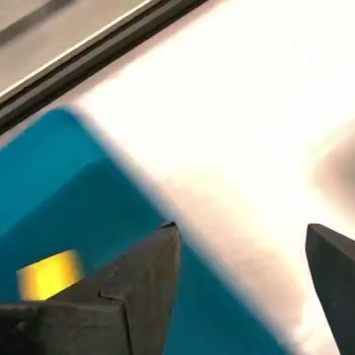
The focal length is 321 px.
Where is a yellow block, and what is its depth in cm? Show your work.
Location: (50, 274)
Edge pixels: (17, 290), (80, 264)
Size in pixels = sqrt((80 - 17)**2 + (290 - 264)**2) = 68 px
Real size ~ 5.2 cm
Depth = focal length * real size / size in pixels = 321 * 5.2 / 68 = 24.5 cm
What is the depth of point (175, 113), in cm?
29.8
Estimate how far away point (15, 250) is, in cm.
26.1
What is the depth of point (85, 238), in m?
0.264
